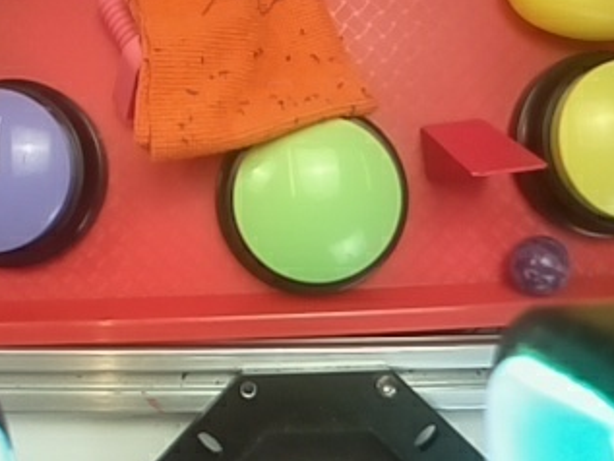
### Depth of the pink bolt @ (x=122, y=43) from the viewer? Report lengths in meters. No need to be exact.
~0.27 m.

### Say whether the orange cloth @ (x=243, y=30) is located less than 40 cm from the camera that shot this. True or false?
True.

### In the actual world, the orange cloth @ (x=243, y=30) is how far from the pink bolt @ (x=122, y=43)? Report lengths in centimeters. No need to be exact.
~6 cm.

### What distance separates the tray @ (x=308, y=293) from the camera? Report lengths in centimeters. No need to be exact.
~28 cm.

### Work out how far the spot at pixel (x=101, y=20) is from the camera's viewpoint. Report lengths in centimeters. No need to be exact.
~29 cm.

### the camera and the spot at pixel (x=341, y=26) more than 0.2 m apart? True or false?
True.

